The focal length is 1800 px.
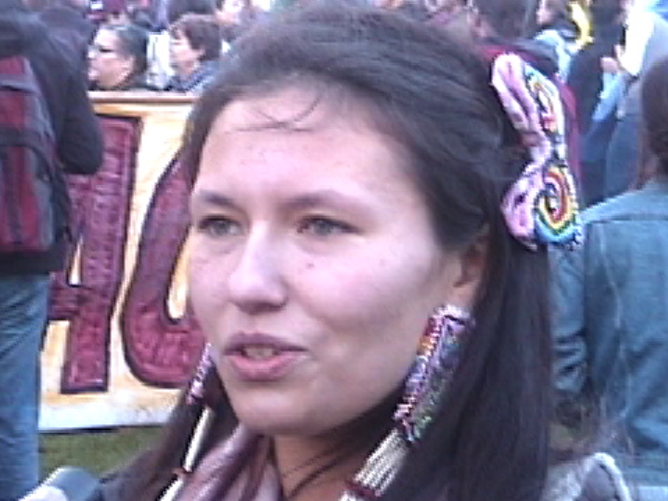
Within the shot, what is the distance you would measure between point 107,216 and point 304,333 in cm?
614

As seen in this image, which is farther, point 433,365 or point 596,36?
point 596,36

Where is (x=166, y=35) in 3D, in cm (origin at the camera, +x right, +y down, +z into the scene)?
(-106, -136, 1139)

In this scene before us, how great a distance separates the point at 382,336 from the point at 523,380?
0.19 m

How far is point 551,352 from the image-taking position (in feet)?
6.06

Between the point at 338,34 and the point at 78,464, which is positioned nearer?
the point at 338,34

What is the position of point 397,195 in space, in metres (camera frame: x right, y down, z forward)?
(0.06, -0.05, 1.69)

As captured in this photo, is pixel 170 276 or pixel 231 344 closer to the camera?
pixel 231 344

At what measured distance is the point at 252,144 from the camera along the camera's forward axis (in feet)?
5.63

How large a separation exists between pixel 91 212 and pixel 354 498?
6014 millimetres

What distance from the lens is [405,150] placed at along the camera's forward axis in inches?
67.2

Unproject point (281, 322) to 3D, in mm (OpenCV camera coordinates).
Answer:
(-47, 65, 1632)

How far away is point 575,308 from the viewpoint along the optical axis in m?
4.20

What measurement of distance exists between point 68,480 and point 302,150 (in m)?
0.39

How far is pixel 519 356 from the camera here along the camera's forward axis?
1.78 m

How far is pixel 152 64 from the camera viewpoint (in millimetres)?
10617

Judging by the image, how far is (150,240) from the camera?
7.86 metres

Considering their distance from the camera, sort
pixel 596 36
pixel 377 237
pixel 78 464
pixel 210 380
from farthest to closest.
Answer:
pixel 596 36
pixel 78 464
pixel 210 380
pixel 377 237

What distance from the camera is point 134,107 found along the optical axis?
25.2 ft

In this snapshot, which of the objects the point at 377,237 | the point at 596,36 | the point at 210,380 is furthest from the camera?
the point at 596,36

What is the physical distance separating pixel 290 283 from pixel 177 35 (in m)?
7.61

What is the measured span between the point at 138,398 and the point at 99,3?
721 cm

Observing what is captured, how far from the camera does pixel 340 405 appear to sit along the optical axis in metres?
1.66
